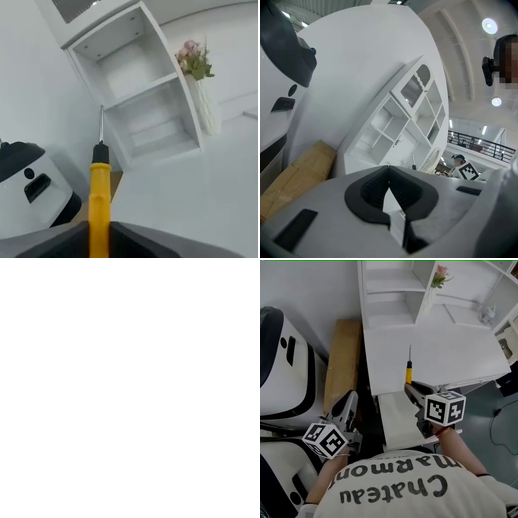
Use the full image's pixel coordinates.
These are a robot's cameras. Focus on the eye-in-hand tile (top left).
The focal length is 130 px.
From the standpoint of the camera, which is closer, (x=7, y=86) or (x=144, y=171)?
(x=144, y=171)

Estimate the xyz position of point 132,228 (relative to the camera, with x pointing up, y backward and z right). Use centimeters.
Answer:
(-7.4, -8.5, 0.6)

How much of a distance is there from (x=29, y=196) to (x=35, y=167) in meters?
0.15

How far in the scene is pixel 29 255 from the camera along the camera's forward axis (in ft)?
0.11

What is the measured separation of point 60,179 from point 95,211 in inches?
26.88

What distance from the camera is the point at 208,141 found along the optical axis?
47.5 cm

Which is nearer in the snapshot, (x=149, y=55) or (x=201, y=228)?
(x=201, y=228)

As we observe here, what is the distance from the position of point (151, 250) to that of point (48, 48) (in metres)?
0.94

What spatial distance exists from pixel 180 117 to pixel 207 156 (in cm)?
28.3

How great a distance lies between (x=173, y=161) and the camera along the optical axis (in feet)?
1.44

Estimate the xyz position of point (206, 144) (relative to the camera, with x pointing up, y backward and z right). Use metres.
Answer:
(-0.045, -0.465, 0.277)

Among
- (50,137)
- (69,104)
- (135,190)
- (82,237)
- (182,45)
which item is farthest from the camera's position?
(50,137)

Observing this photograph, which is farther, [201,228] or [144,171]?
[144,171]

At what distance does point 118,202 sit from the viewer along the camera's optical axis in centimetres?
33.2

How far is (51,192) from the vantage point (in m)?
0.53

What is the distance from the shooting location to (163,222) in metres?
0.23

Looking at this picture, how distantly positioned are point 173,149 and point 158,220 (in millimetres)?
315

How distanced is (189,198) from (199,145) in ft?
0.69

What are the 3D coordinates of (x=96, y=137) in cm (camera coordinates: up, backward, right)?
(-4.8, -74.6, -18.5)

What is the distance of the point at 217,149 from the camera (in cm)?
40.3

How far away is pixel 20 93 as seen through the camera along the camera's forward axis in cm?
76.4

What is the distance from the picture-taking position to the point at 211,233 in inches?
6.65

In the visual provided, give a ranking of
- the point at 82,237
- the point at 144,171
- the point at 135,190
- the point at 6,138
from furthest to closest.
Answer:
the point at 6,138 → the point at 144,171 → the point at 135,190 → the point at 82,237
